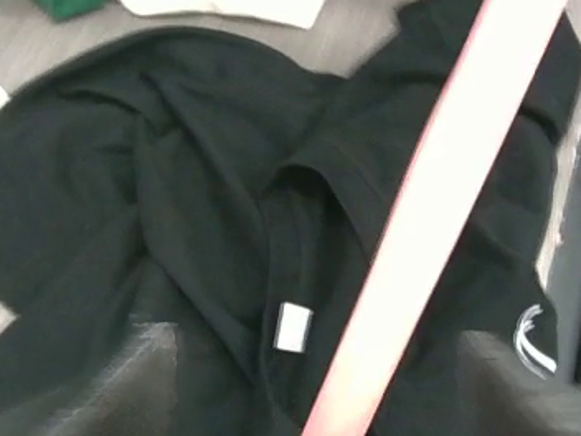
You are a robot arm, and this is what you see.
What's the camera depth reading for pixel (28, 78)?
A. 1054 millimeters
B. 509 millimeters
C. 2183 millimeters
B. 509 millimeters
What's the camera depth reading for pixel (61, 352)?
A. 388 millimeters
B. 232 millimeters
A. 388 millimeters
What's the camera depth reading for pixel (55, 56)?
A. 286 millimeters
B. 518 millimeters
B. 518 millimeters
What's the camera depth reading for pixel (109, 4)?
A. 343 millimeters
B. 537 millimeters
B. 537 millimeters
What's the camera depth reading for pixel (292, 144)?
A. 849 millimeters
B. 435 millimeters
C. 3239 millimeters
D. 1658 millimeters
B. 435 millimeters
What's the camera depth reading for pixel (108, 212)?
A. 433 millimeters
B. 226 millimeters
A. 433 millimeters
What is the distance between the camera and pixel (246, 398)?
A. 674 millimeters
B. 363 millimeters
B. 363 millimeters
